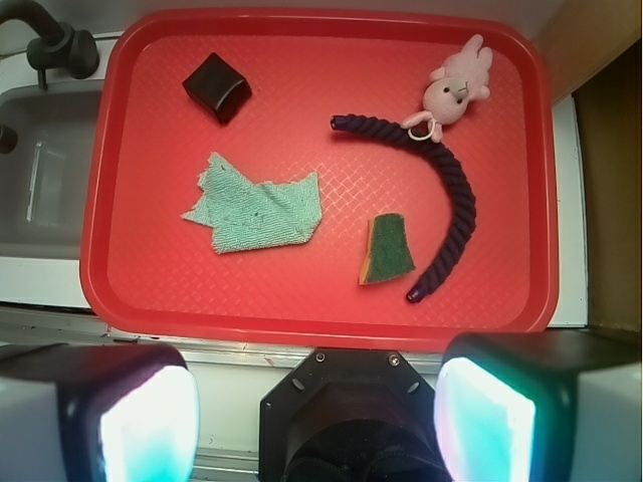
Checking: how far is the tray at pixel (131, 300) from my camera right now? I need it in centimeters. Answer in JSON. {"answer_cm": 28.6}
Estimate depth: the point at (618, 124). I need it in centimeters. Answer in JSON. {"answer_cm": 25.2}
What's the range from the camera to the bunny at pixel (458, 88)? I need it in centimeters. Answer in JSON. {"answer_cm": 26.9}
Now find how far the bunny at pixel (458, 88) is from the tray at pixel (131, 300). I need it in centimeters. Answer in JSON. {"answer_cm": 33.4}
